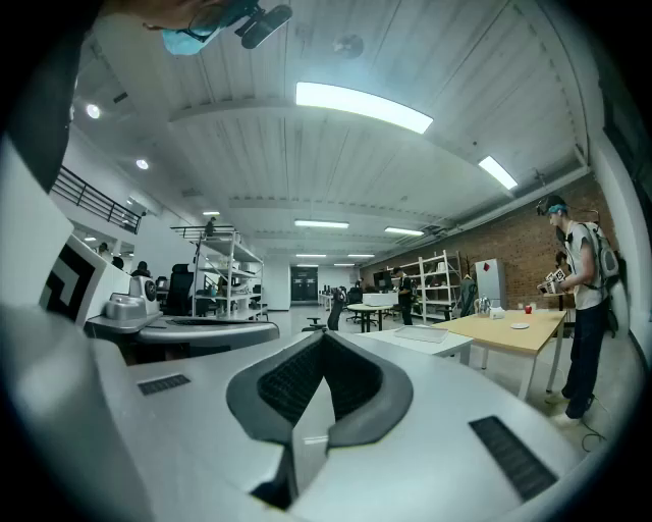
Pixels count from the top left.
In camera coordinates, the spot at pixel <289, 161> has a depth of 1.90 metres.
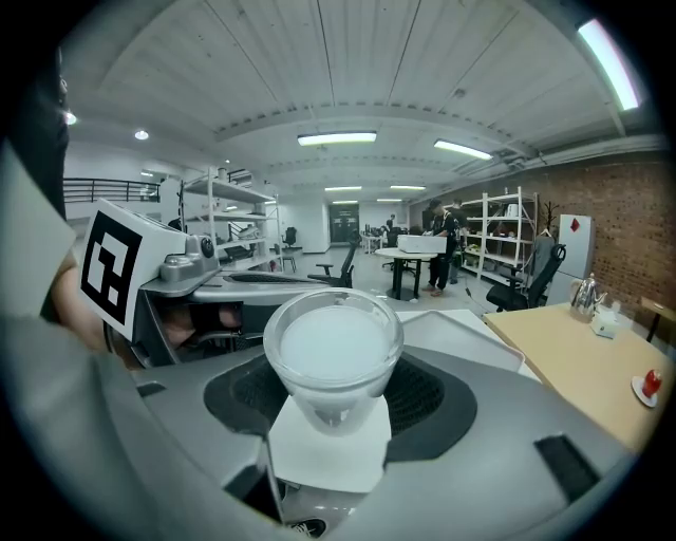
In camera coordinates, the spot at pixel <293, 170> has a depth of 3.61 metres.
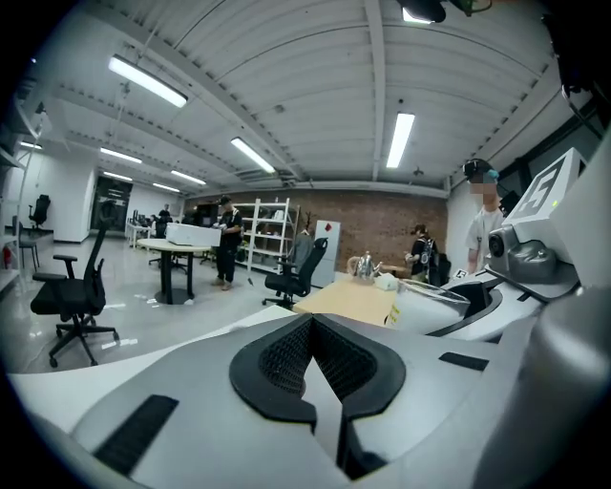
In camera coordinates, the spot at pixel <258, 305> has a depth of 1.89 metres.
